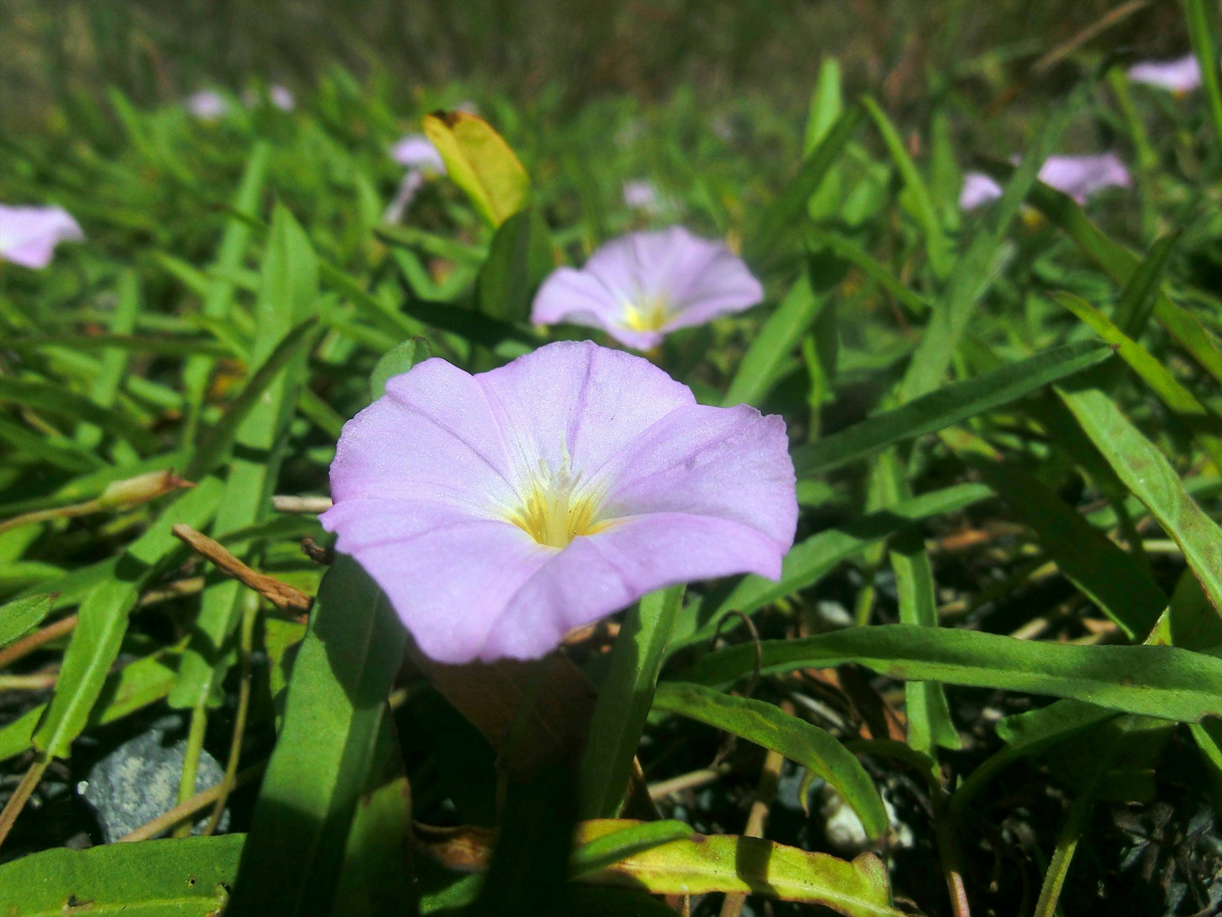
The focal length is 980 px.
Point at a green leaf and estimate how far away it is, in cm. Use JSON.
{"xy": [254, 444], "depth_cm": 8.1}
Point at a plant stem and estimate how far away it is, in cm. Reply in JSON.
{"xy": [241, 709], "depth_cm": 6.4}
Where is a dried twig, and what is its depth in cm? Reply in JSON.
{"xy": [243, 571], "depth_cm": 6.3}
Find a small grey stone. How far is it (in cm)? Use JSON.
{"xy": [144, 784], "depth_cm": 6.4}
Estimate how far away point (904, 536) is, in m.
0.073
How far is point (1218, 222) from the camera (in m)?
0.106
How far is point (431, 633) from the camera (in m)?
0.047
